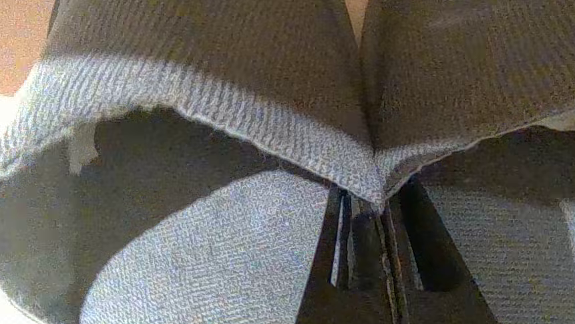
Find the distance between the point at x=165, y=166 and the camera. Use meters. Approx. 0.149 meters
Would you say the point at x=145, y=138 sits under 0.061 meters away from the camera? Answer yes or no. No
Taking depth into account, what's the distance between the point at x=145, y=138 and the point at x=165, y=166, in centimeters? Approx. 1.2 centimeters
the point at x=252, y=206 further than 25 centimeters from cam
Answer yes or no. No
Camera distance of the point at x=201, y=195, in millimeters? Approx. 145 millimeters
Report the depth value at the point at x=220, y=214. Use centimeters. Approx. 13.7 centimeters
